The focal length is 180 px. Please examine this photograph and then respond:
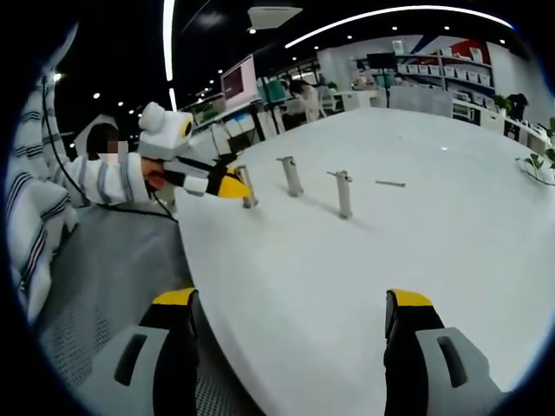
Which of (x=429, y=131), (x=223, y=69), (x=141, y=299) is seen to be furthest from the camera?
(x=223, y=69)

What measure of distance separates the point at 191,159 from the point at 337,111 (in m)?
3.73

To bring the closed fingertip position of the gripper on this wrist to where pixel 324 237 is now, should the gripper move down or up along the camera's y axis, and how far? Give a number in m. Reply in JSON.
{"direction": "up", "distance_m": 0.031}

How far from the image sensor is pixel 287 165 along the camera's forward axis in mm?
271

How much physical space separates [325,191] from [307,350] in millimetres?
232

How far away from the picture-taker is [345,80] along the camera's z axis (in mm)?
4093

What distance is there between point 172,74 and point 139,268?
5.41 m

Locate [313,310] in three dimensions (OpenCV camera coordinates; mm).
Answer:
(24, 88, 145)

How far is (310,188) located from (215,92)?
5574 mm

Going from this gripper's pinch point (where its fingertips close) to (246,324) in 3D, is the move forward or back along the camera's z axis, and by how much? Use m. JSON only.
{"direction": "forward", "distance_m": 0.021}

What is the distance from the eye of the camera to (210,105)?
4.28 metres

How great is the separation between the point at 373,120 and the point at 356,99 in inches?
109.79

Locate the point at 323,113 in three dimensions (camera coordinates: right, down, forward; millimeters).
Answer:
(545, -1436, 2378)

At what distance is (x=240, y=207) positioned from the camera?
12.65 inches

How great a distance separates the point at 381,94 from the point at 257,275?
4.24 m

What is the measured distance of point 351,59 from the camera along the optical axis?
3596 mm

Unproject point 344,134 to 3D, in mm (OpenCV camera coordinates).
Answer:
(186, -245, 533)

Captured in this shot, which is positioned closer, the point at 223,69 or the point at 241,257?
the point at 241,257

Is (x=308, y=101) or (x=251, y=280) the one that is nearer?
(x=251, y=280)

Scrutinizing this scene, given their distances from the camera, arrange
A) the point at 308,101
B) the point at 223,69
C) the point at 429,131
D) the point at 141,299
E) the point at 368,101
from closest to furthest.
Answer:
1. the point at 141,299
2. the point at 429,131
3. the point at 308,101
4. the point at 368,101
5. the point at 223,69

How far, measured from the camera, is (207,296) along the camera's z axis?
181mm

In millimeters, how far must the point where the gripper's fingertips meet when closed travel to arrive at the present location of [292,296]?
41

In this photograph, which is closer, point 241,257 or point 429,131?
point 241,257

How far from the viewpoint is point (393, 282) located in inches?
5.55

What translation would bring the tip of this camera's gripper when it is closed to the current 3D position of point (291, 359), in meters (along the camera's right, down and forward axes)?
(0.000, 0.057, -0.013)

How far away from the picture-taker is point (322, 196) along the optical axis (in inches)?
11.20

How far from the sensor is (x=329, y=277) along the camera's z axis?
169 millimetres
